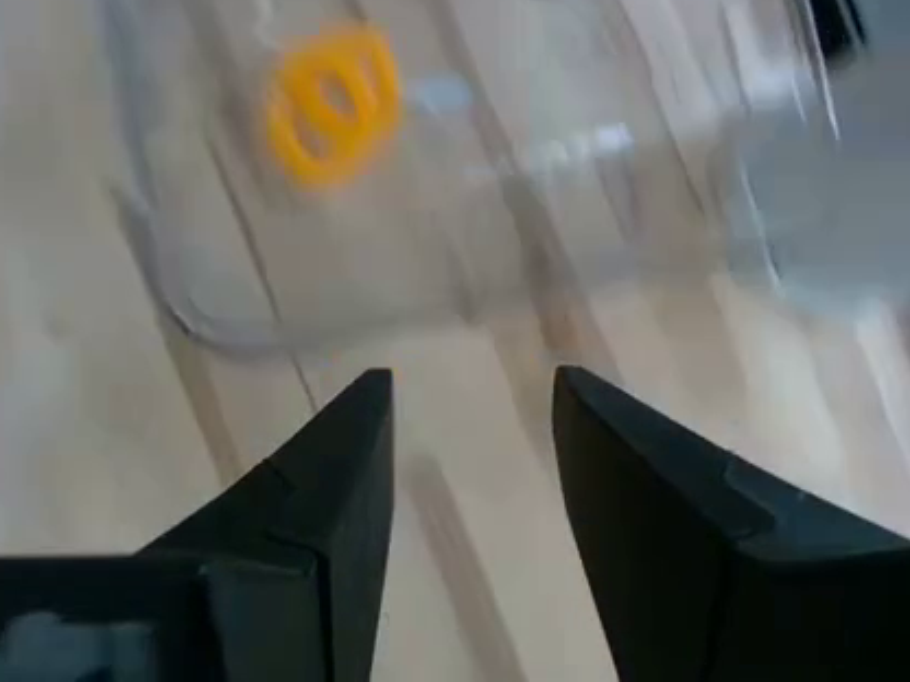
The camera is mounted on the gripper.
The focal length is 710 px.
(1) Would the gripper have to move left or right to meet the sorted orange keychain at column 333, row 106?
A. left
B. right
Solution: A
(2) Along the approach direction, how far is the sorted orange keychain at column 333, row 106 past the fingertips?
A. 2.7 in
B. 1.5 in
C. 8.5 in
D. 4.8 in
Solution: C
